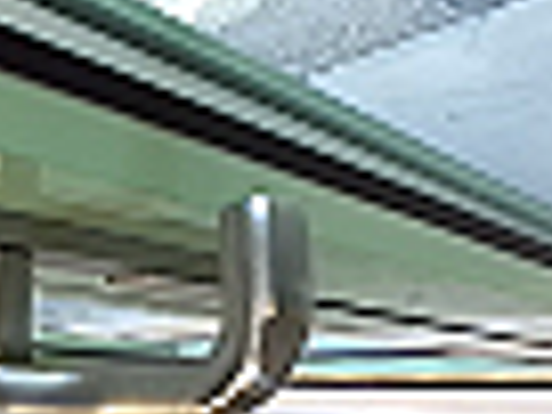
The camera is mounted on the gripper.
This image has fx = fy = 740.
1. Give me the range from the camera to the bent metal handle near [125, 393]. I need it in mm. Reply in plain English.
Measured from the camera, the bent metal handle near [125, 393] is 193 millimeters away.
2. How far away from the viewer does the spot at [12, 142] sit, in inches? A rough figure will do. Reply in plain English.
In this image, the depth of the spot at [12, 142] is roughly 7 inches.
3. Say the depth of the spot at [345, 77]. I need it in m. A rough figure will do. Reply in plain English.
Relative to the camera, the spot at [345, 77] sits at a depth of 1.48 meters.
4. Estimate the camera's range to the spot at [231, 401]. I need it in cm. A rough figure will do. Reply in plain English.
In this image, the depth of the spot at [231, 401] is roughly 17 centimeters.
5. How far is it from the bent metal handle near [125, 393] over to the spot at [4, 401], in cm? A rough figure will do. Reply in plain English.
The 3D distance between the bent metal handle near [125, 393] and the spot at [4, 401] comes to 5 centimeters.
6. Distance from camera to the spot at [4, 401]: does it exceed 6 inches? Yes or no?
Yes
